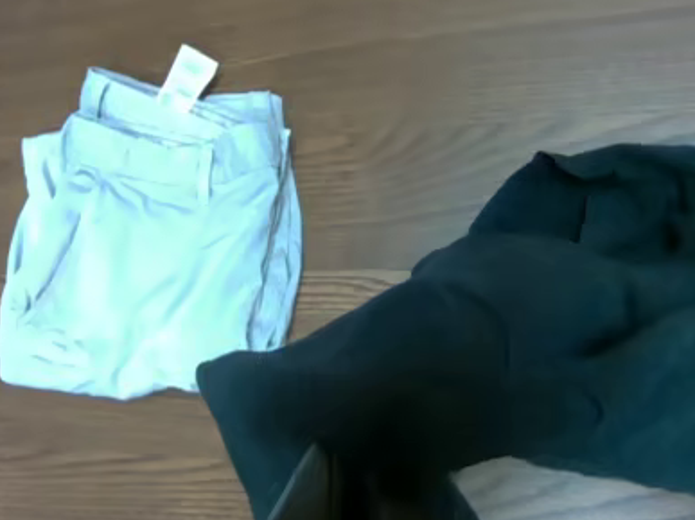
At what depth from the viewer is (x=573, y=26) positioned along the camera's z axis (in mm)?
489

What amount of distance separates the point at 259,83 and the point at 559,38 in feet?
0.886

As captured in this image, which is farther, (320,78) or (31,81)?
(31,81)

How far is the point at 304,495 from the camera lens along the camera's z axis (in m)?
0.072

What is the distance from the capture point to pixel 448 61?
0.511 m

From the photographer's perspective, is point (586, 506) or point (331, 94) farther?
point (331, 94)

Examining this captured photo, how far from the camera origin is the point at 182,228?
49.8 cm

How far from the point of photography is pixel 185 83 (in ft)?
1.772

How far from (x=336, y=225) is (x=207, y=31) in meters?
0.243

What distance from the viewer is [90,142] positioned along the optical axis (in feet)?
1.711

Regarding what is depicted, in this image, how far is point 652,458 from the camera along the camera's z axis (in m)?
0.383

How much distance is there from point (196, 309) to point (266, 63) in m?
0.243

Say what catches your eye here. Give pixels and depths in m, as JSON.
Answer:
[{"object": "cloth", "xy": [624, 350], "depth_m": 0.376}, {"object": "white tag", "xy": [189, 74], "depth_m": 0.540}]

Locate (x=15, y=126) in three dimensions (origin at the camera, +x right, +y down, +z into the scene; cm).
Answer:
(-34.7, -14.0, 61.1)

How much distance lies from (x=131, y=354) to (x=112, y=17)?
358 millimetres

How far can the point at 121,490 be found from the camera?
0.513m

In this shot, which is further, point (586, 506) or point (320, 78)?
point (320, 78)

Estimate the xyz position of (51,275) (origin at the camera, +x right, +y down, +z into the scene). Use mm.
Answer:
(-255, 13, 504)
